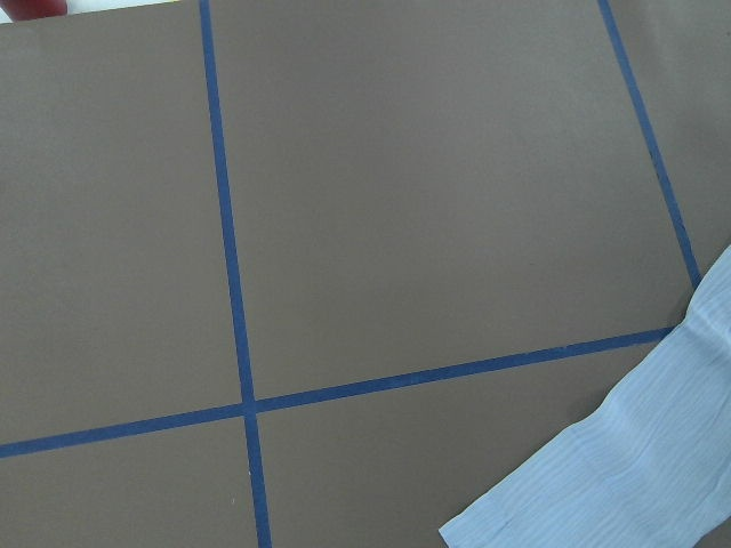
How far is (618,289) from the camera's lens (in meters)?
0.465

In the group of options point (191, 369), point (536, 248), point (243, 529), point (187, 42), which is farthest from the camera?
point (187, 42)

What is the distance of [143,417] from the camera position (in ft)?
1.399

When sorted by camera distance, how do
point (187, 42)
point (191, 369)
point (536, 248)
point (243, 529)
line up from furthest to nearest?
point (187, 42)
point (536, 248)
point (191, 369)
point (243, 529)

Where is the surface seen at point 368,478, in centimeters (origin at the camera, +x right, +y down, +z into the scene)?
(0.2, 16.0, 42.0)

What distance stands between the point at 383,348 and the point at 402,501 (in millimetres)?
121

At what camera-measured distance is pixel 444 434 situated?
1.412ft

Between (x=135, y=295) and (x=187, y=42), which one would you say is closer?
(x=135, y=295)

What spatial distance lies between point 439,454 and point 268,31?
42.4 cm

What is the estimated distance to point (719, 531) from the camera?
41.7 centimetres

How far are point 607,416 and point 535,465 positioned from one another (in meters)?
0.073

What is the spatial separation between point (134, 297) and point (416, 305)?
0.240 meters

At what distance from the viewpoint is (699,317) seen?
0.460 meters

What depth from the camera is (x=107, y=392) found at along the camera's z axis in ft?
1.413

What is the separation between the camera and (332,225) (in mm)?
473

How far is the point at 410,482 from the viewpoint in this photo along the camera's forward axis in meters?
0.421

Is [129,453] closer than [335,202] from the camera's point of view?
Yes

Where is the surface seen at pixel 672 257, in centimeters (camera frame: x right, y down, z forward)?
(27.4, -1.8, 47.5)

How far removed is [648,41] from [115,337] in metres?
0.576

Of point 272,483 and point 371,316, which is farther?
point 371,316

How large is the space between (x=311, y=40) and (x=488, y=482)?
0.434 m

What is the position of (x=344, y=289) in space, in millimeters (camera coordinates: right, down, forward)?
(-19, 11, 458)

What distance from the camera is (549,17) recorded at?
0.535 meters
